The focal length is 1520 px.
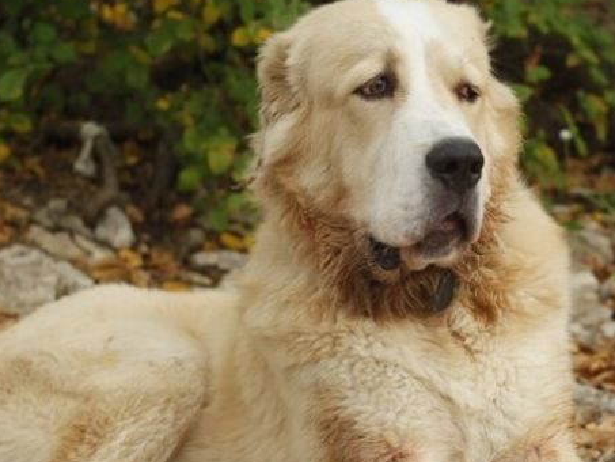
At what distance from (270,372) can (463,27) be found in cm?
112

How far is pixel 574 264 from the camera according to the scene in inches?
310

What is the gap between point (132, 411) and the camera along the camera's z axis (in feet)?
14.3

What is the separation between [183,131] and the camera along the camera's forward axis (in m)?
7.89

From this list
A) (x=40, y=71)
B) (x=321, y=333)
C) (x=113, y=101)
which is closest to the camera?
(x=321, y=333)

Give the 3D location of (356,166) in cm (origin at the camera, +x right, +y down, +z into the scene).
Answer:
(13, -17, 404)

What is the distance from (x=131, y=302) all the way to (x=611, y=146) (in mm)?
5345

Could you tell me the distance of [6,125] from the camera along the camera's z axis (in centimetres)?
815

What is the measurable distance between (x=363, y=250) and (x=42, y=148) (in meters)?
5.13

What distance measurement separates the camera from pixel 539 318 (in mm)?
4170

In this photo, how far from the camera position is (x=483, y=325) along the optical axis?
13.4 feet

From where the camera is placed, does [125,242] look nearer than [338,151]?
No

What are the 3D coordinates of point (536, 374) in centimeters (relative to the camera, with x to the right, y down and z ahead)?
(62, 39, 409)

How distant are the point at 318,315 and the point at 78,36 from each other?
427cm

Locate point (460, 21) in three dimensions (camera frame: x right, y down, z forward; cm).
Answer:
(44, -60, 435)

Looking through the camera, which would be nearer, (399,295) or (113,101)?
(399,295)

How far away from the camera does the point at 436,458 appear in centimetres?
389

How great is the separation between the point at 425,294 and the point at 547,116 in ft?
17.8

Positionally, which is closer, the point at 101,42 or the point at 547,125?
the point at 101,42

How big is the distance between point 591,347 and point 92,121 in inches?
135

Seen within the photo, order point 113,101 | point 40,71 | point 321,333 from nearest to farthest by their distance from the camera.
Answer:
point 321,333, point 40,71, point 113,101

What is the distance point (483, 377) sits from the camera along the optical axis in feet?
13.2

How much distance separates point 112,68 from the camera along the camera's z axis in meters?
7.32
